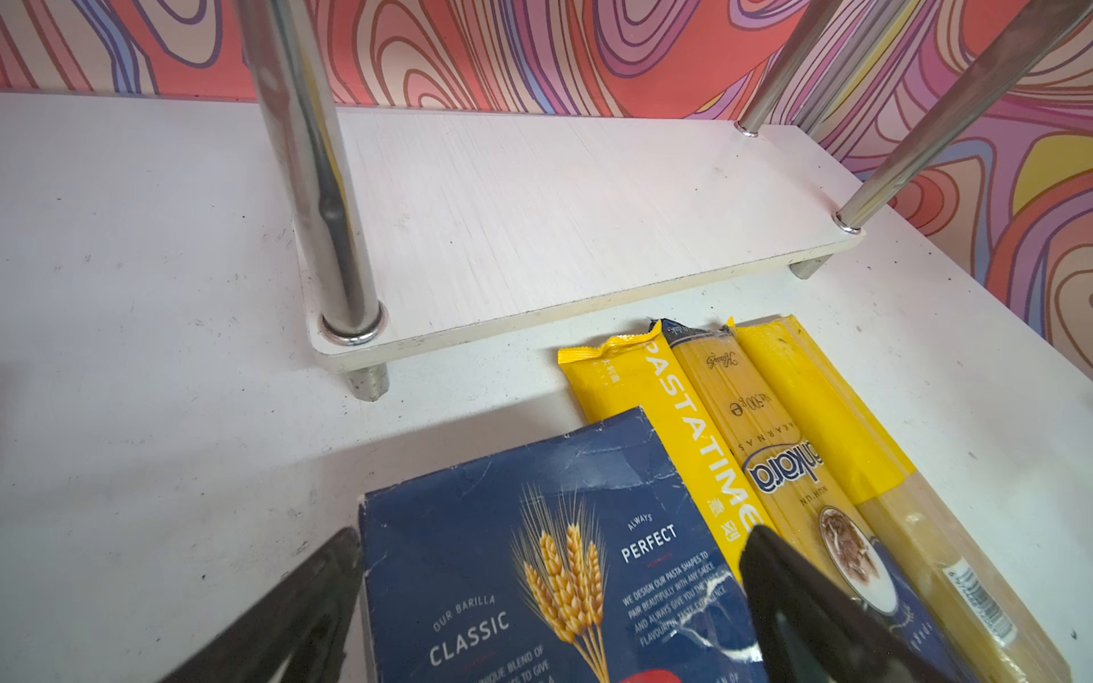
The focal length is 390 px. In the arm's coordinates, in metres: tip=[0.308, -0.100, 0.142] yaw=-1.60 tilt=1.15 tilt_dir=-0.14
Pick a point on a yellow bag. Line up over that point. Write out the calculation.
Yellow bag: at (624, 375)
Going straight down, the gripper lands at: (506, 594)
Gap right in the image: about 0.077 m
Gap up in the image: about 0.122 m
Image right, in the arm's axes = (cos(yaw), sin(yaw)) = (cos(-1.60), sin(-1.60)) = (-0.029, -1.000)
Image up, in the arm's axes = (-sin(yaw), cos(yaw)) = (1.000, -0.029)
Move = gap right * image right + gap up * image up = 0.077 * (-0.029, -1.000) + 0.122 * (1.000, -0.029) = (0.120, -0.081) m
Target = tip + move = (0.308, -0.100) + (0.120, -0.081) = (0.428, -0.181) m
Length of the move = sqrt(0.120^2 + (-0.081)^2) = 0.145 m
Lined up already (within 0.02 m)? 0.145 >= 0.02, so no
